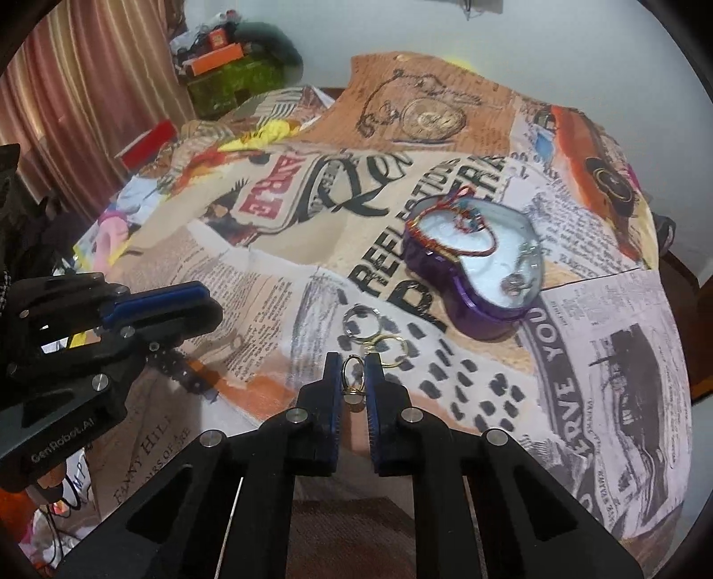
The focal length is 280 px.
Is the spot at column 141, row 122 nearer the camera than the spot at column 513, row 409, or is it the reverse?
The spot at column 513, row 409
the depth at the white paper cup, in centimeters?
No white paper cup visible
Where in the image do you see a purple heart-shaped box, and how far from the camera (in centimeters)?
column 472, row 307, 14.2 cm
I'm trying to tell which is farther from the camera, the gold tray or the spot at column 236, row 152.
Not in the image
How distant is the spot at column 261, row 375 from the spot at column 529, row 391, in centimeters?
15.4 cm
